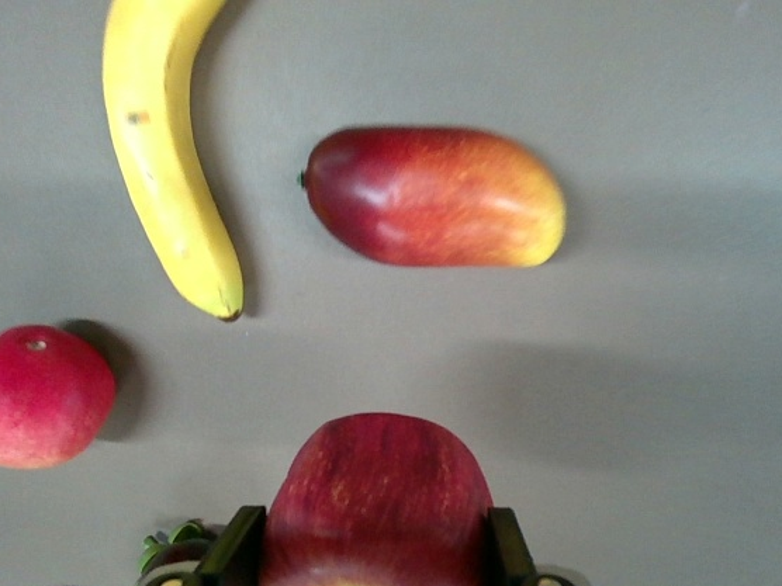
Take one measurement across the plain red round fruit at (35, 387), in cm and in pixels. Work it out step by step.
Physical size ≈ 7.8 cm
Edges: (35, 325), (35, 467)
Apparent size = 467 − 325 = 142 px
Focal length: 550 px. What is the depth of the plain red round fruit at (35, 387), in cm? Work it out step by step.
Depth = focal length × physical size ÷ apparent size = 550 × 7.8 ÷ 142 = 30.2 cm
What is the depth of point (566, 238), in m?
0.28
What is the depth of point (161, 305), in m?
0.32
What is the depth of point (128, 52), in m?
0.25
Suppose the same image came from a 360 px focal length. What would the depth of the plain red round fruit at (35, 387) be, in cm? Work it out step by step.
Depth = focal length × physical size ÷ apparent size = 360 × 7.8 ÷ 142 = 19.8 cm
